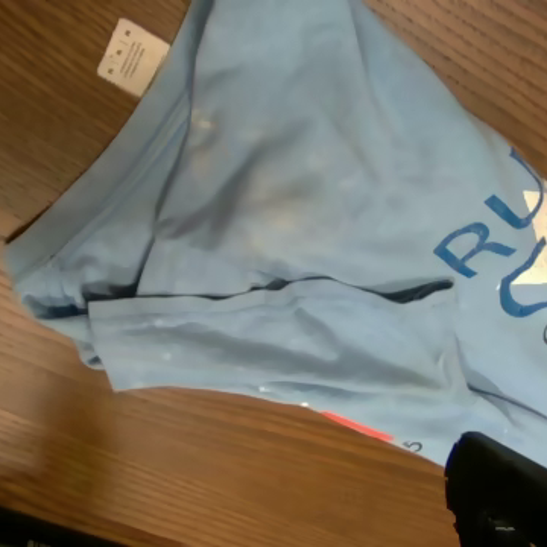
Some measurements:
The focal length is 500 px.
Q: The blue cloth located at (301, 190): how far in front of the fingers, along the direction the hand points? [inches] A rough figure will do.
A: 7 inches
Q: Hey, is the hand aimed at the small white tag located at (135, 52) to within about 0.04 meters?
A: no
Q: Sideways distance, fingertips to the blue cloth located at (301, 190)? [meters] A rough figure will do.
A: right 0.04 meters
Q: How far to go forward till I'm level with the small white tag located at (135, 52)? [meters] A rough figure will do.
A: 0.17 meters
